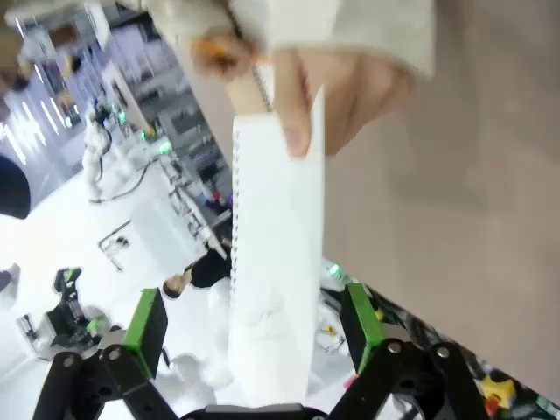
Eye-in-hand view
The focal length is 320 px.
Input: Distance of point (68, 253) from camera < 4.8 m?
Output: Yep.
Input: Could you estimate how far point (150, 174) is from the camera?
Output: 2.49 m.
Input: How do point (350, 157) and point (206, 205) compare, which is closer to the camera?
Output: Point (350, 157).
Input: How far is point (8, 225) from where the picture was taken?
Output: 2.44 m.
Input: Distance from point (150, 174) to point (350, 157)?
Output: 2.43 m.
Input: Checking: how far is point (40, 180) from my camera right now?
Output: 3.68 m.
